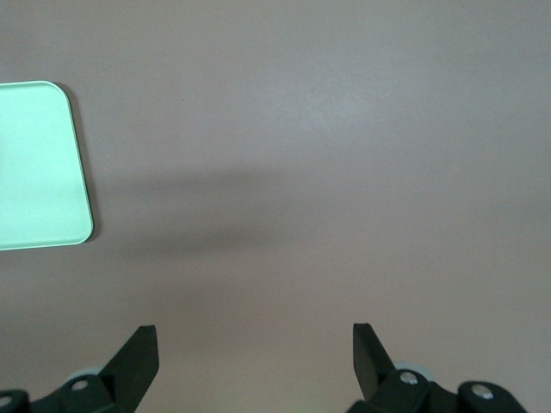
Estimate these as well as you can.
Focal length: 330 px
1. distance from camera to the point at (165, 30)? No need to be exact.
51 cm
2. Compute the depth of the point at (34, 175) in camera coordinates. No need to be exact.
55 cm
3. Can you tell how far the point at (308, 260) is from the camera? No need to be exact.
59 cm
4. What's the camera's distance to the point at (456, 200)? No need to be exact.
57 cm
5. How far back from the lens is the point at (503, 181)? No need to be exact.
56 cm
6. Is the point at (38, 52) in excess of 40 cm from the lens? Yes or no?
Yes
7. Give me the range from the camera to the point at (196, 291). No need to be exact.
60 cm
